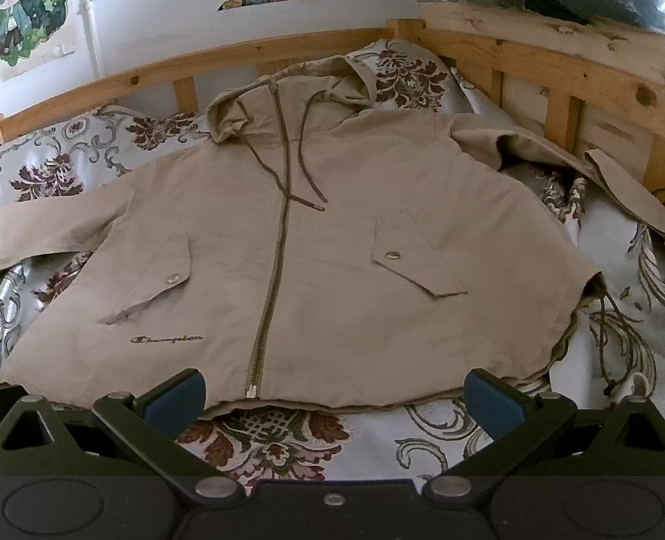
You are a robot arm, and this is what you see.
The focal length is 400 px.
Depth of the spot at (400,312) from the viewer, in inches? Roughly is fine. 14 inches
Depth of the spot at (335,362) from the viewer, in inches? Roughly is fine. 12 inches
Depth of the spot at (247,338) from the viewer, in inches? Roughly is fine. 13 inches
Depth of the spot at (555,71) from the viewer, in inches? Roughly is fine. 18 inches
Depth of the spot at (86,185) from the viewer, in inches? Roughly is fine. 25 inches
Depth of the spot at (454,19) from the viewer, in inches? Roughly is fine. 27 inches
